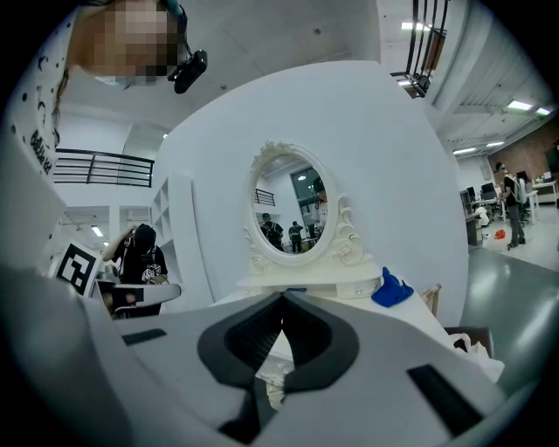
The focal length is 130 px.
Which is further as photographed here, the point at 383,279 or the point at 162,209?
the point at 162,209

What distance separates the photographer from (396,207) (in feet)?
1.524

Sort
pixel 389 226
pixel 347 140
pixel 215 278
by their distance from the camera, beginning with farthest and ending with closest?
pixel 215 278 → pixel 347 140 → pixel 389 226

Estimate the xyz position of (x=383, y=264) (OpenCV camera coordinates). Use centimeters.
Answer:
(44.8, 17.1, 49.1)

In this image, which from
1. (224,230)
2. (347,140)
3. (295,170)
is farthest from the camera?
(224,230)

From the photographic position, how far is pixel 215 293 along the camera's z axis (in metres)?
1.098

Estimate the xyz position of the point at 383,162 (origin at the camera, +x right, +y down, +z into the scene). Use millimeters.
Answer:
(458, -285, 480)

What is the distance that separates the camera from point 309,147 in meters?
0.630

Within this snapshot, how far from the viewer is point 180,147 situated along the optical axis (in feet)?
4.779

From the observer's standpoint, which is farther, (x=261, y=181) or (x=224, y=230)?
(x=224, y=230)

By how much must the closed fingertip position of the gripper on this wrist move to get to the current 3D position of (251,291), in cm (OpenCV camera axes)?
(-16.2, 30.8, 56.6)

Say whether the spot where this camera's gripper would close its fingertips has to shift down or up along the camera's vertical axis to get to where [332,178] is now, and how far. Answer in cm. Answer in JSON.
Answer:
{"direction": "up", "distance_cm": 27.5}

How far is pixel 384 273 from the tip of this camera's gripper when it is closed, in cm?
47.9

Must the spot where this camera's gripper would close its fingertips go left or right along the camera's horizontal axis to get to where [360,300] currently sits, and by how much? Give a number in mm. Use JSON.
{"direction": "right", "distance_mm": 300}

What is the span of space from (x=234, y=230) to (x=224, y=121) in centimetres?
100.1

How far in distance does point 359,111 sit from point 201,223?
1.450 meters

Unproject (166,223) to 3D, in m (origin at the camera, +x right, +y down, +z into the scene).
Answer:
(-1.208, -0.026, 1.125)

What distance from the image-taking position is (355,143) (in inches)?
20.74

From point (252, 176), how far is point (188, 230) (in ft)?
2.793

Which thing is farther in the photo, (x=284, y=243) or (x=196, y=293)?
(x=196, y=293)

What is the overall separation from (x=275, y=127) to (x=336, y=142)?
0.407 metres

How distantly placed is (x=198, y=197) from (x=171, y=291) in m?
1.245

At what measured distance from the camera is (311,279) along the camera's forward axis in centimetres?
54.4

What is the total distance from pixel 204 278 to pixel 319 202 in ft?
4.003

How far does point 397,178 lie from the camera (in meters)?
0.457

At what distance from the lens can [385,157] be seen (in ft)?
1.552

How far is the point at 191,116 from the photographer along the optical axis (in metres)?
1.374
